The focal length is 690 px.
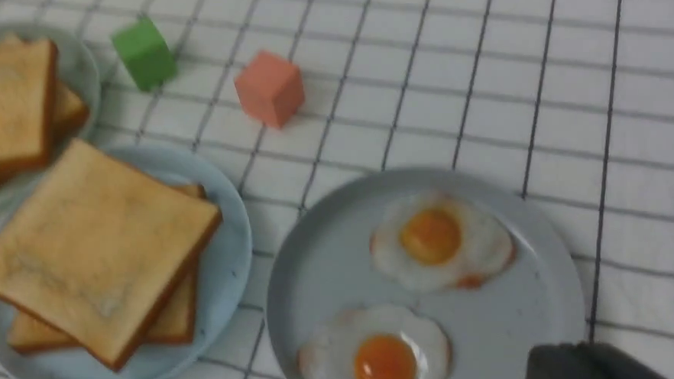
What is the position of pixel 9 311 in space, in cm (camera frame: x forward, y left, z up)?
(46.0, 22.3, -8.3)

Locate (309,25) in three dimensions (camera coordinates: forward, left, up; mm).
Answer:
(594, 23, 138)

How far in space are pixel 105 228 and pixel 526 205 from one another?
27.1 centimetres

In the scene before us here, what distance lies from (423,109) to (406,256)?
13.0 cm

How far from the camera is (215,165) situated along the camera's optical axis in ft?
1.71

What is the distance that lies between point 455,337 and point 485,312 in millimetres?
25

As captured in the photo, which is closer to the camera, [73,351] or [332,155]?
[73,351]

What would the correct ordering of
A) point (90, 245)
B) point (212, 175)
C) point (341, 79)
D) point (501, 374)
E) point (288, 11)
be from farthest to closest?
point (288, 11) > point (341, 79) > point (212, 175) > point (90, 245) > point (501, 374)

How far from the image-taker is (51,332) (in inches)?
17.10

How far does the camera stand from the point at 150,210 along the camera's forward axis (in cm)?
44.8

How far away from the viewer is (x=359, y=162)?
1.660 ft

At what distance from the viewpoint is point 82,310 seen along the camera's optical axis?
412mm

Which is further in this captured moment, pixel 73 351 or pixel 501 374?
pixel 73 351

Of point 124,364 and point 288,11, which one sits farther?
point 288,11

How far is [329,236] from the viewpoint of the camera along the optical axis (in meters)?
0.47

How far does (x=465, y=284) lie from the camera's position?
0.43 meters

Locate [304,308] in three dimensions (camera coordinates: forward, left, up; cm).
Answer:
(44.0, 2.1, -7.6)

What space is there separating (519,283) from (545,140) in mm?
115

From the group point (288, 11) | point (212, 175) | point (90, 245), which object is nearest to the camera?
point (90, 245)

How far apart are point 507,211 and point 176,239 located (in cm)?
21.4

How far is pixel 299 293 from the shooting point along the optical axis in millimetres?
447

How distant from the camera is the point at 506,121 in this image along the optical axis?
1.672ft

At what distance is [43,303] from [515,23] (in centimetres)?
40.5
